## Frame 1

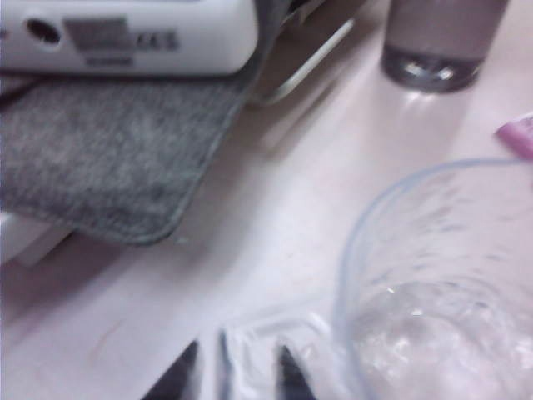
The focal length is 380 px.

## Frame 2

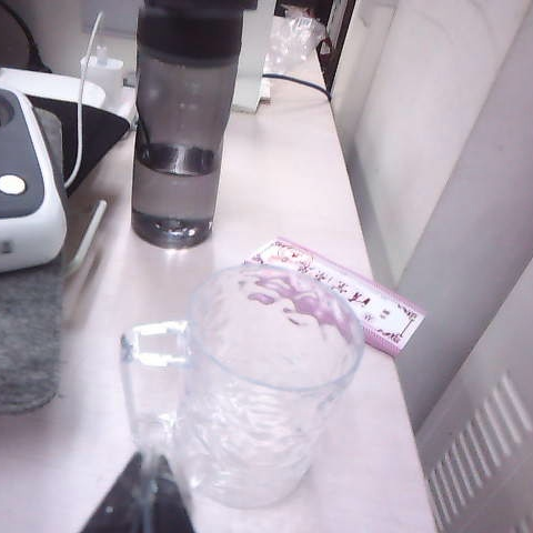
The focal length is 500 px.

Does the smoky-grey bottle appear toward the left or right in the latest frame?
Left.
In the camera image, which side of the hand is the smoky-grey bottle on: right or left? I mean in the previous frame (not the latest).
Right.
